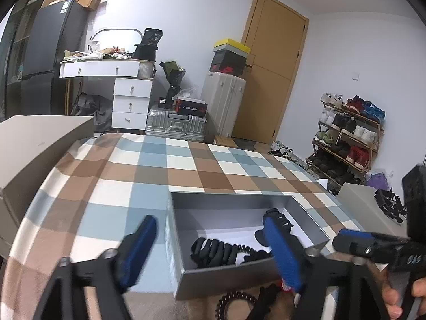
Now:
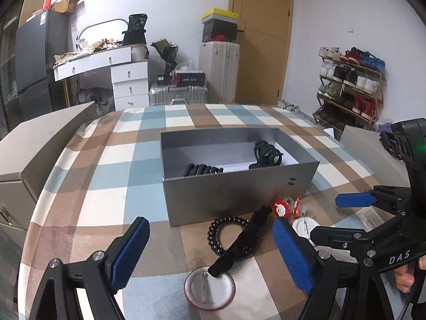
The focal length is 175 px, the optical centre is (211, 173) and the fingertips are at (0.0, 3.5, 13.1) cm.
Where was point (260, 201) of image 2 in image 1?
[268, 277]
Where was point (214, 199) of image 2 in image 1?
[225, 279]
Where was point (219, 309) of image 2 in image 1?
out of view
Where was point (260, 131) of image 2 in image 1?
[272, 198]
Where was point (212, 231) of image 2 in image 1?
[220, 309]
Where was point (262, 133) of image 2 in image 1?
[273, 200]
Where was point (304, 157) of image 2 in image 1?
[312, 230]
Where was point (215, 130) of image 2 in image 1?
[227, 195]
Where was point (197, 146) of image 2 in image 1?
[206, 209]
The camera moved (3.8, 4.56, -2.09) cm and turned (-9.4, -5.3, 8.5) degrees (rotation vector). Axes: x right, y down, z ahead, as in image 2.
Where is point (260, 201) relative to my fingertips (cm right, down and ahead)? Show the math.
In image 1: (268, 277)
Lens distortion: too large to triangulate
Depth: about 19.4 cm
Right of the camera: about 5.7 cm
Down from the camera: about 3.2 cm
Offset = (right, down, depth) - fingertips = (5.7, 3.2, 19.4) - (0.0, 3.5, 13.1) = (5.7, -0.3, 6.3) cm
Between the fingers? no
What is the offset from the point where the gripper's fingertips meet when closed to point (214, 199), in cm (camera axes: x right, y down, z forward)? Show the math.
In image 1: (225, 279)
Lens distortion: too large to triangulate
Depth: about 17.0 cm
Right of the camera = (x - centre x) * depth / focal length = (214 - 211) * 17.0 / 175 = 0.3 cm
Down from the camera = (y - centre y) * depth / focal length = (199 - 173) * 17.0 / 175 = 2.5 cm
Offset = (right, down, depth) - fingertips = (0.3, 2.5, 17.0) - (0.0, 3.5, 13.1) = (0.3, -1.0, 3.9) cm
Between the fingers? no
